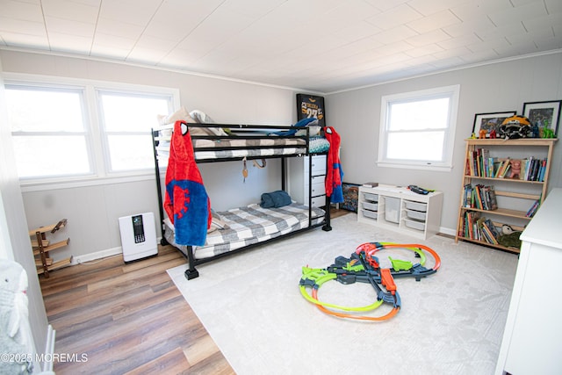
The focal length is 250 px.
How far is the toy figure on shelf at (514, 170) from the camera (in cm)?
297.1
